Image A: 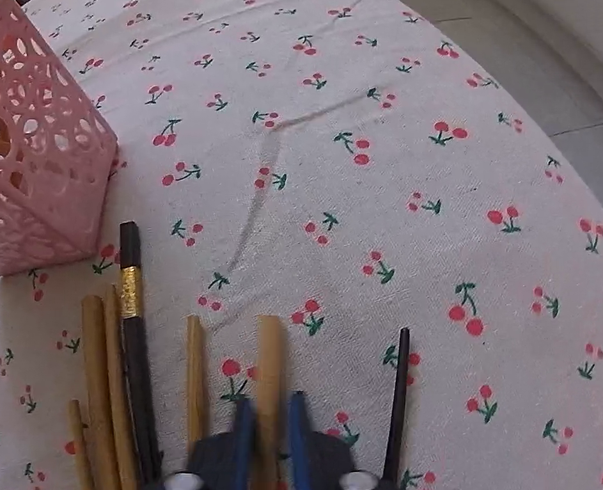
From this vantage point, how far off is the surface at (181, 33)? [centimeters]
21.6 cm

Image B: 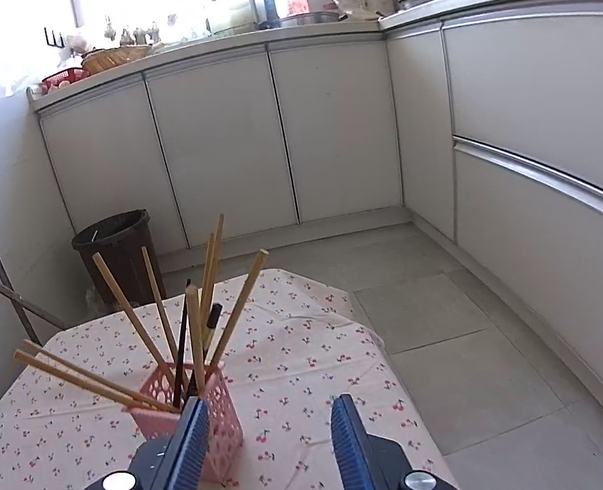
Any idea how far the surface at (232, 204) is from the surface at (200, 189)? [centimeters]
12.6 cm

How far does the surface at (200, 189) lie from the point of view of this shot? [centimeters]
131.5 cm

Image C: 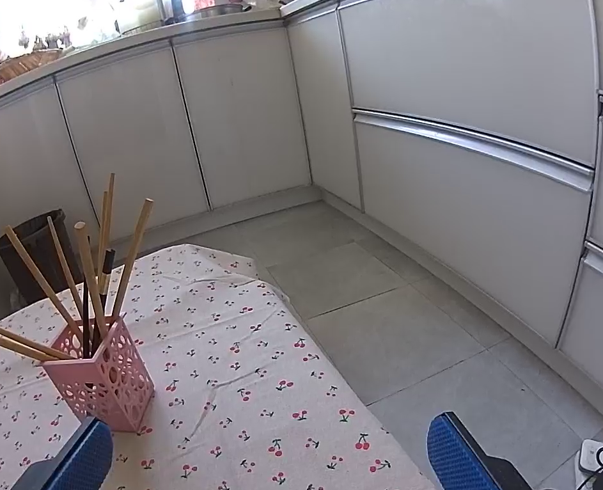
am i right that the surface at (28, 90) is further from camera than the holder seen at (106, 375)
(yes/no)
Yes

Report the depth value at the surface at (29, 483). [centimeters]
5.7 cm

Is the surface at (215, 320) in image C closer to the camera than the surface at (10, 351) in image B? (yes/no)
Yes

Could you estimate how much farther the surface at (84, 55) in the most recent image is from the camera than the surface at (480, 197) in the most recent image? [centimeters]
33.5 cm

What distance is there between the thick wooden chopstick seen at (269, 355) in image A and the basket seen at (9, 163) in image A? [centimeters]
10.8 cm

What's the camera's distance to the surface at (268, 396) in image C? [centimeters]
36.9 cm

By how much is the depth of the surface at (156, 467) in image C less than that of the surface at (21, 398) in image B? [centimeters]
18.0 cm

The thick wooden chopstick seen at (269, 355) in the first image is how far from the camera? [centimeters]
12.3 cm

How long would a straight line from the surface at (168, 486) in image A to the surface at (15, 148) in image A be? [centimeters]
11.4 cm

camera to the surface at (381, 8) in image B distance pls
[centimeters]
150.5 cm

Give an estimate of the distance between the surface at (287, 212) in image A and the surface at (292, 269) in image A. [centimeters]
2.3 cm

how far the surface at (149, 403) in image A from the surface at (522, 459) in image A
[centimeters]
13.1 cm

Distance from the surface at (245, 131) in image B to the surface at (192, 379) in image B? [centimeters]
106.5 cm

